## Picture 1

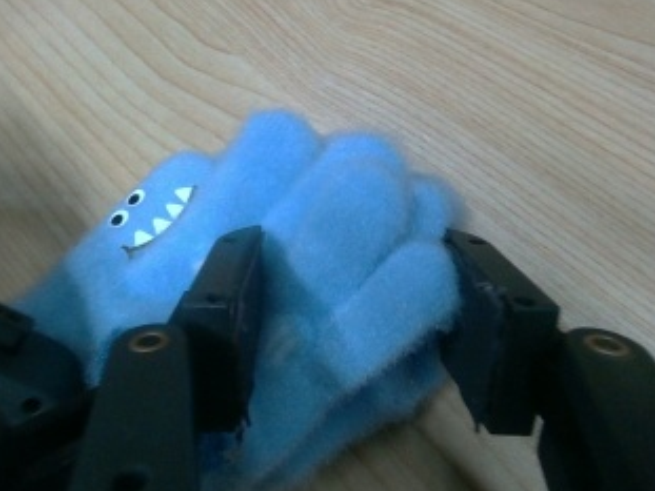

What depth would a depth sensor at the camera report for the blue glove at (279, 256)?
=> 85 millimetres.
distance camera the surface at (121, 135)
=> 141 millimetres.
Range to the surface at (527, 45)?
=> 140 millimetres.
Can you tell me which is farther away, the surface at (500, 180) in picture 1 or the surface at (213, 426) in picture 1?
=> The surface at (500, 180) in picture 1.
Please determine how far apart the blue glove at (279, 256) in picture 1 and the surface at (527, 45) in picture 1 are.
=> 108 millimetres.
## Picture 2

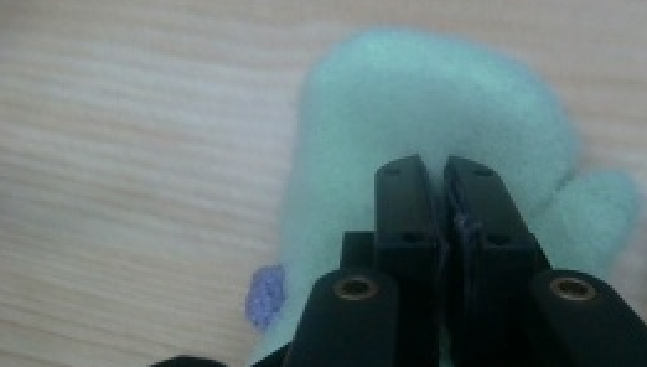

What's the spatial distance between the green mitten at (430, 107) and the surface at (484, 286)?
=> 43 millimetres.
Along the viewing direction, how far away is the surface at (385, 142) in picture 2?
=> 102 millimetres.
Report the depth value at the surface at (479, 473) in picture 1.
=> 98 millimetres.
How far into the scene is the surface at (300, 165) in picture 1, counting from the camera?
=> 97 millimetres.
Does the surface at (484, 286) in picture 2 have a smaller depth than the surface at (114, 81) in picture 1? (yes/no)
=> Yes.
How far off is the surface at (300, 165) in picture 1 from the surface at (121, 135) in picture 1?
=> 76 millimetres.
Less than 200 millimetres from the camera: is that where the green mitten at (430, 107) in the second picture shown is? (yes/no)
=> Yes.
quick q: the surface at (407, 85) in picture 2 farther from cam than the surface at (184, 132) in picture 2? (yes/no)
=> No.
